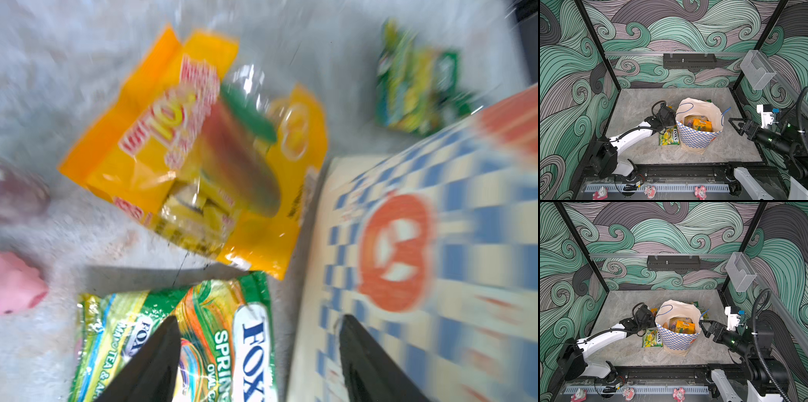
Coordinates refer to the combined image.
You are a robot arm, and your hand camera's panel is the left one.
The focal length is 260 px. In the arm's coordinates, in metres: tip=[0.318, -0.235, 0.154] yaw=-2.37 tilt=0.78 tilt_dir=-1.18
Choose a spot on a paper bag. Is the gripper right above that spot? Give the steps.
Paper bag: at (495, 220)
Where the gripper would land: (202, 284)
Gap right in the image ≈ 0.062 m
Gap up in the image ≈ 0.033 m
Image right, in the arm's axes = (cos(yaw), sin(yaw)) = (cos(-2.37), sin(-2.37)) = (-0.717, -0.697)
Image up, in the arm's axes = (-sin(yaw), cos(yaw)) = (0.697, -0.717)
Move = gap right × image right + gap up × image up = 0.062 × (-0.717, -0.697) + 0.033 × (0.697, -0.717) = (-0.021, -0.067) m
Target = tip + move = (0.318, -0.235) + (-0.021, -0.067) = (0.297, -0.302) m
Length of the move = √((-0.021)² + (-0.067)²) = 0.070 m
Lined up (within 0.02 m)? 0.070 ≥ 0.02, so no
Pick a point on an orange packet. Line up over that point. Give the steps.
Orange packet: at (200, 164)
Where the gripper would land: (202, 284)
Gap right in the image ≈ -0.014 m
Gap up in the image ≈ 0.075 m
Image right, in the arm's axes = (cos(yaw), sin(yaw)) = (cos(-2.37), sin(-2.37)) = (-0.717, -0.697)
Image up, in the arm's axes = (-sin(yaw), cos(yaw)) = (0.697, -0.717)
Move = gap right × image right + gap up × image up = -0.014 × (-0.717, -0.697) + 0.075 × (0.697, -0.717) = (0.062, -0.044) m
Target = tip + move = (0.318, -0.235) + (0.062, -0.044) = (0.380, -0.279) m
Length of the move = √(0.062² + (-0.044)²) = 0.076 m
Lined up already (within 0.02 m)? 0.076 ≥ 0.02, so no
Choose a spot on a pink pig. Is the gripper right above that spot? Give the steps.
Pink pig: at (1, 284)
Where the gripper would land: (202, 284)
Gap right in the image ≈ -0.123 m
Gap up in the image ≈ 0.007 m
Image right, in the arm's axes = (cos(yaw), sin(yaw)) = (cos(-2.37), sin(-2.37)) = (-0.717, -0.697)
Image up, in the arm's axes = (-sin(yaw), cos(yaw)) = (0.697, -0.717)
Move = gap right × image right + gap up × image up = -0.123 × (-0.717, -0.697) + 0.007 × (0.697, -0.717) = (0.093, 0.081) m
Target = tip + move = (0.318, -0.235) + (0.093, 0.081) = (0.411, -0.154) m
Length of the move = √(0.093² + 0.081²) = 0.123 m
Lined up (within 0.02 m)? 0.123 ≥ 0.02, so no
